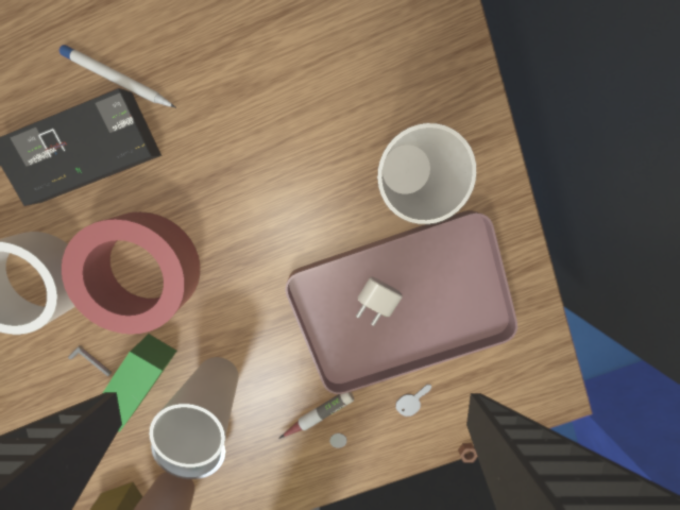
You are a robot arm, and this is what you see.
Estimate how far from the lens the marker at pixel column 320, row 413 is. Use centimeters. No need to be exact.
45cm
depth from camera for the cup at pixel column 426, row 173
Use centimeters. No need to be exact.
40cm
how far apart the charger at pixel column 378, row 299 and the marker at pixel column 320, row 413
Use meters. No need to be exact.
0.16m
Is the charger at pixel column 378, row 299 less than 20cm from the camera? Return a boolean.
False
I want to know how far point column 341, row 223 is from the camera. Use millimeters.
411mm
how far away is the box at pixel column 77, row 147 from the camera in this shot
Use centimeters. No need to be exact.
36cm
